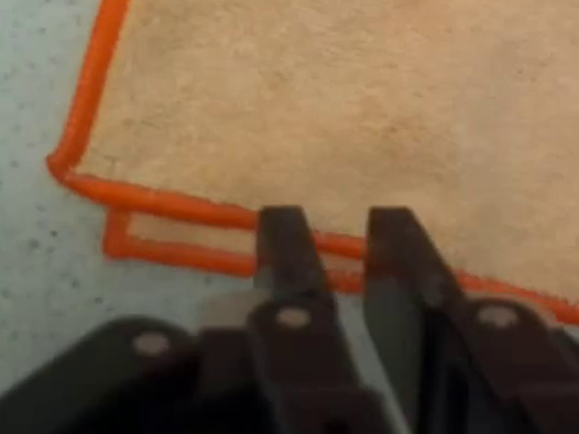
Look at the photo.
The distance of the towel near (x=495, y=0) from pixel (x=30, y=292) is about 127 millimeters.
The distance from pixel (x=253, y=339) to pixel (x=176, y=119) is 108 millimeters.
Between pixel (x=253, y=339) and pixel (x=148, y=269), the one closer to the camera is pixel (x=253, y=339).
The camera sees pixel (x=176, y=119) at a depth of 225 millimeters.
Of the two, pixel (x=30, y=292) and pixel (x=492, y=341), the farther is pixel (x=30, y=292).
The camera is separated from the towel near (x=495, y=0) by 234 millimeters.
